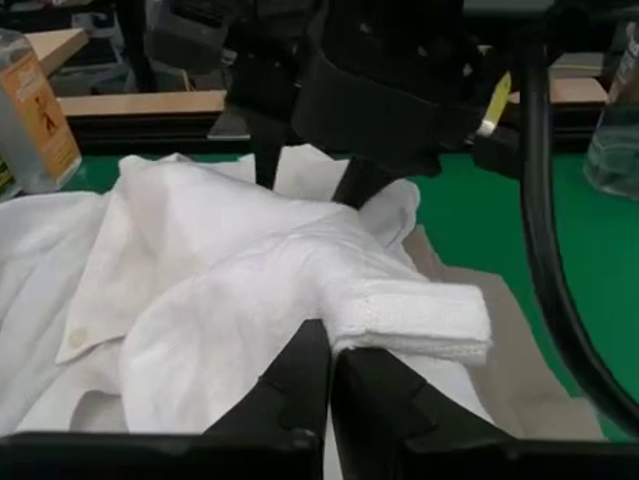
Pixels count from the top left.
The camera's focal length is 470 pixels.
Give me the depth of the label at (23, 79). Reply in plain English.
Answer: 44.1 centimetres, roughly.
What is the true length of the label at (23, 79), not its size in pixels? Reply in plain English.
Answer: It's 11.4 centimetres long.
